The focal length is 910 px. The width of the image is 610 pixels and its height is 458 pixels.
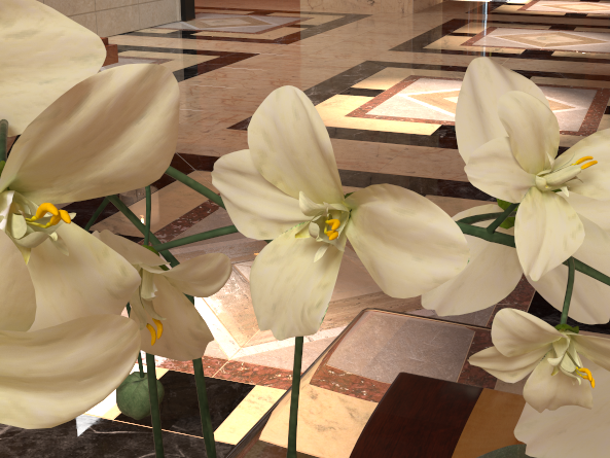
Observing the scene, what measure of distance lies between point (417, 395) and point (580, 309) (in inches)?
30.2

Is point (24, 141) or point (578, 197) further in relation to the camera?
point (578, 197)

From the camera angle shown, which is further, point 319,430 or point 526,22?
point 526,22

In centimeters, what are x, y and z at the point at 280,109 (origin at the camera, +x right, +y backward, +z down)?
(-1, -31, -4)

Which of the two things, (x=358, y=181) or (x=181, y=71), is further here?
(x=181, y=71)

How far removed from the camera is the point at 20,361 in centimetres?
27

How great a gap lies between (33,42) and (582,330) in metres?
2.31

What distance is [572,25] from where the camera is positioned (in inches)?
340

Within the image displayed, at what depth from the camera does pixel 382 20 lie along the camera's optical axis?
903 centimetres

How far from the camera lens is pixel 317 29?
8375 mm

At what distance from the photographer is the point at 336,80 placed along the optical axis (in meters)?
5.96

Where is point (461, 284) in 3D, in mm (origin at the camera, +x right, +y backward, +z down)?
(86, -501, 31)

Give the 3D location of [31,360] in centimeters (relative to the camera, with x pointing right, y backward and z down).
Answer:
(-8, -27, 4)

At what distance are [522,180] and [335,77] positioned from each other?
5814 millimetres

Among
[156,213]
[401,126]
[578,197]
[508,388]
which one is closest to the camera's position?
[578,197]

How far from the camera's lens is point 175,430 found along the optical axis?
207cm

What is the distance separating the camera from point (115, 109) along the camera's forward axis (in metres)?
0.27

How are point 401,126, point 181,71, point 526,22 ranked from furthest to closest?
1. point 526,22
2. point 181,71
3. point 401,126

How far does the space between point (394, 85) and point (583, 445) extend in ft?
17.7

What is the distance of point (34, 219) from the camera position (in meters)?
0.28

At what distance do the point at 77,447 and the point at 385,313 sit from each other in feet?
2.93

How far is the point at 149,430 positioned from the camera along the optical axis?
6.81ft

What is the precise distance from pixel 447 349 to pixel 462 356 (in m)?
0.03
